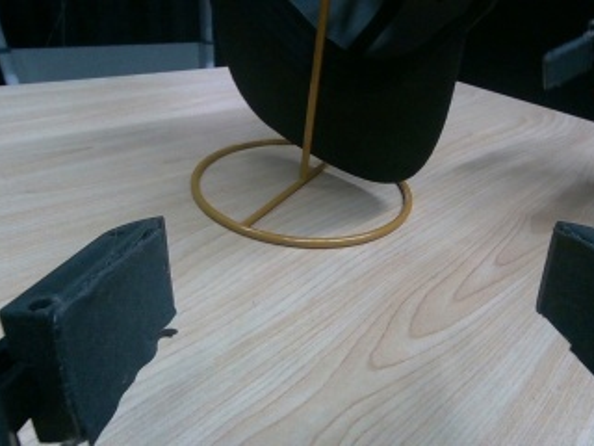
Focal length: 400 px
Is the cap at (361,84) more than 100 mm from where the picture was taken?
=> yes
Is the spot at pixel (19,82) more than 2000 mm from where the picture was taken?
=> no
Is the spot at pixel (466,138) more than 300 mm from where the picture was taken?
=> yes
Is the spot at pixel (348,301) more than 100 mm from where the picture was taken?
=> yes
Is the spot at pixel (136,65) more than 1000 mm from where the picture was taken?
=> yes
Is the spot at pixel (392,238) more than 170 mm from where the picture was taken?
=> yes
